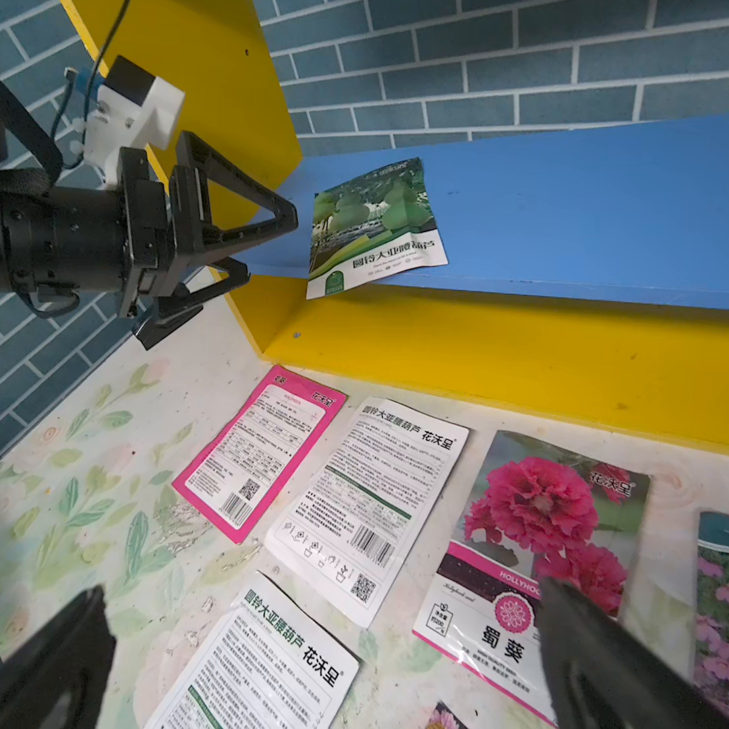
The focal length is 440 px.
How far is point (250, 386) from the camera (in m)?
0.54
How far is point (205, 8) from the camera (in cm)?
41.2
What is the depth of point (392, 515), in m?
0.38
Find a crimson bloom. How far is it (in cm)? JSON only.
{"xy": [540, 500], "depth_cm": 34.5}
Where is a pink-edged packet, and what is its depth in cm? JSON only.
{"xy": [233, 478], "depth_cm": 45.3}
